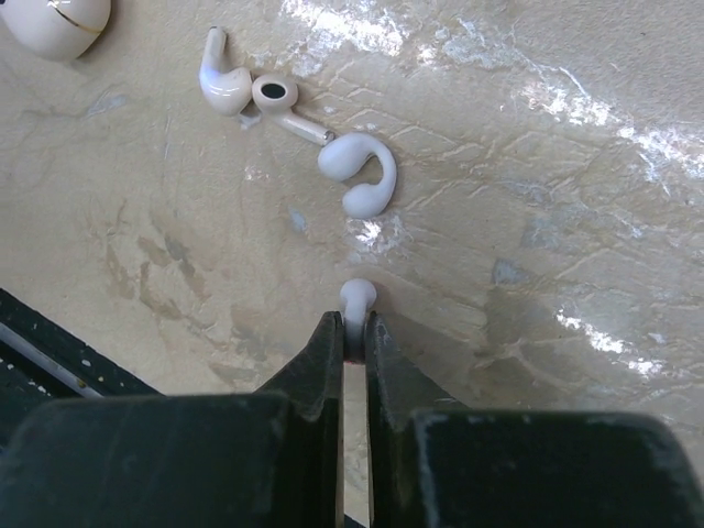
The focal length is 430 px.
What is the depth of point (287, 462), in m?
0.042
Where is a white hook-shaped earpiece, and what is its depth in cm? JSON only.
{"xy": [343, 158], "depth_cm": 13.8}
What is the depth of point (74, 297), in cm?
21.5
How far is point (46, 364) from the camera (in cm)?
23.5
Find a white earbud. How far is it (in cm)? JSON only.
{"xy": [275, 92], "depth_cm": 13.9}
